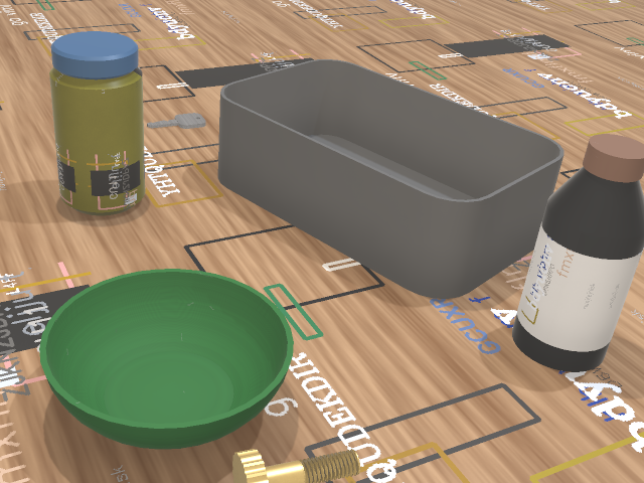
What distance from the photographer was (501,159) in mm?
601

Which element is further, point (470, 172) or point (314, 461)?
point (470, 172)

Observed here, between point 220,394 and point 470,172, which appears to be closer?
point 220,394

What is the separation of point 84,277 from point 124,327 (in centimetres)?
7.9

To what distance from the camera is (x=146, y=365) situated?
0.43 metres

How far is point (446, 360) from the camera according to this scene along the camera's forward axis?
46.2cm

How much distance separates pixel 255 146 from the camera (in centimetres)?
57.3

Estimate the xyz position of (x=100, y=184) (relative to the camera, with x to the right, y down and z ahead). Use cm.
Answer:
(-15.0, -3.9, 54.2)

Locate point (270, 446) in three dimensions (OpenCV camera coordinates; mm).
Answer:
(-25, 100, 392)

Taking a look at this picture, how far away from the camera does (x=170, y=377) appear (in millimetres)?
421

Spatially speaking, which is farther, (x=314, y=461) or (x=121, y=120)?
(x=121, y=120)

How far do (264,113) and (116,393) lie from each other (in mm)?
306

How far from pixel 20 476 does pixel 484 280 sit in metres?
0.31

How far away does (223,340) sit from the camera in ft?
1.44

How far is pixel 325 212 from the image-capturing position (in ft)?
1.79

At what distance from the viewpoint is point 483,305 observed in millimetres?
512

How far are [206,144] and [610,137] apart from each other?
349mm
